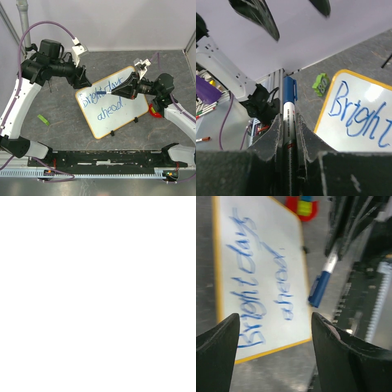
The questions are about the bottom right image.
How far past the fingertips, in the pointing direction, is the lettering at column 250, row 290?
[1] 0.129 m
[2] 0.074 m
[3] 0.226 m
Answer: 1
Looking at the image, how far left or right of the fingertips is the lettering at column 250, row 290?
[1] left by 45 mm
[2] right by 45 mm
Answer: 1
